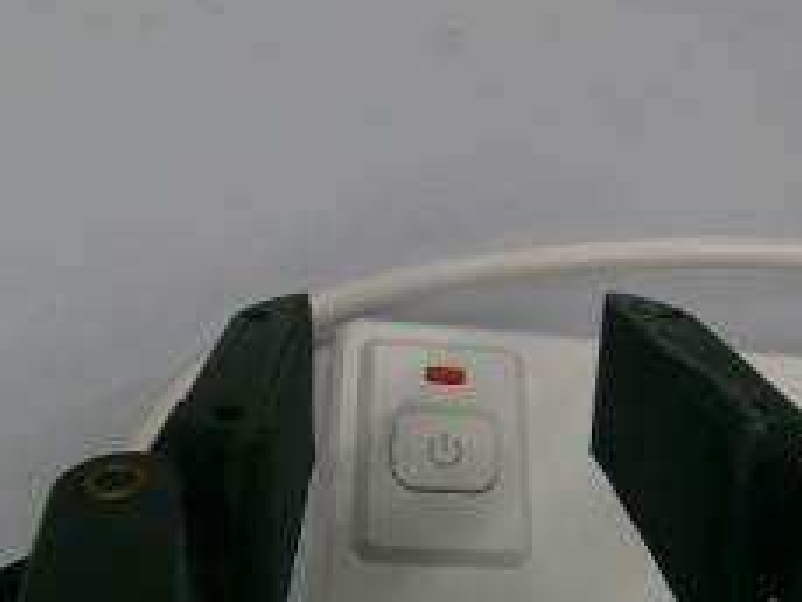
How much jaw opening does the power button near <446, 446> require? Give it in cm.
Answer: 1.8 cm
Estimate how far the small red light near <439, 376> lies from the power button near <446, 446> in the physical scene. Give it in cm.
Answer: 1.3 cm
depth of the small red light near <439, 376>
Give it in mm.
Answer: 132 mm
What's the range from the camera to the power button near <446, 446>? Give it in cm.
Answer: 12.6 cm
